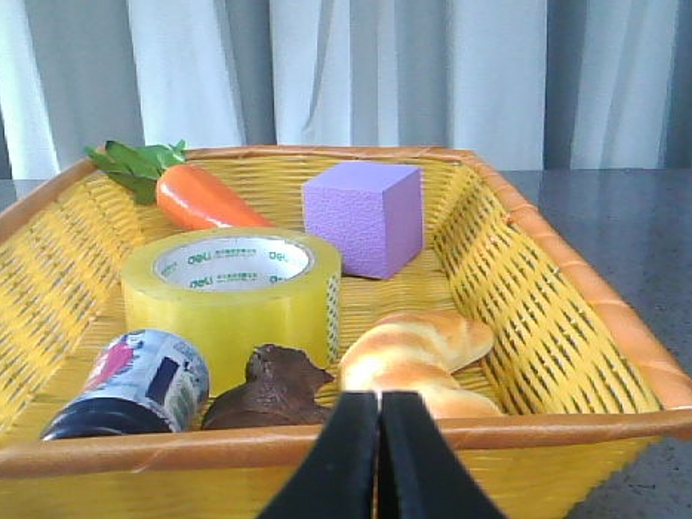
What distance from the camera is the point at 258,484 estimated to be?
21.4 cm

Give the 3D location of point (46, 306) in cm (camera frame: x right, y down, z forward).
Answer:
(-15.5, 2.4, 38.8)

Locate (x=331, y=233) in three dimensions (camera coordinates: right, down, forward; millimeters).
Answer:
(-10, -17, 472)

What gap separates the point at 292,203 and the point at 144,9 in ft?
1.006

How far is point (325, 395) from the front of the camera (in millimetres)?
335

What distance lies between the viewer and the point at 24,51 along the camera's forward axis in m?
0.723

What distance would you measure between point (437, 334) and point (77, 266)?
0.739 ft

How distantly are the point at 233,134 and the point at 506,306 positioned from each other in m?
0.466

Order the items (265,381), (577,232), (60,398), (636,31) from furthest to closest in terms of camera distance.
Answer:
(636,31)
(577,232)
(60,398)
(265,381)

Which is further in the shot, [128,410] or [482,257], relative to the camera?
[482,257]

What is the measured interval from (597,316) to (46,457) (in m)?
0.200

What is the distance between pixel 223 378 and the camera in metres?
0.336

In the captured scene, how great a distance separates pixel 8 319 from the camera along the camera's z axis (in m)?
0.352

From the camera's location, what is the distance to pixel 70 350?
391 mm

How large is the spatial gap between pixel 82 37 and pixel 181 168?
332 millimetres

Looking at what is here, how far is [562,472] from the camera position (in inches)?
9.00

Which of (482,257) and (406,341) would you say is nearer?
(406,341)

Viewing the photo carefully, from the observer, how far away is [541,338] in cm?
32.2

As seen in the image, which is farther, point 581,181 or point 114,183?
point 581,181

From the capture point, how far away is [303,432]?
0.669 ft

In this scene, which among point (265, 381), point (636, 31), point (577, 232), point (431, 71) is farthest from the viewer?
point (431, 71)

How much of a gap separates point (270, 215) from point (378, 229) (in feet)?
0.409

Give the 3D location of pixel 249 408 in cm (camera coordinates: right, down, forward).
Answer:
(-3.8, 5.9, 29.1)
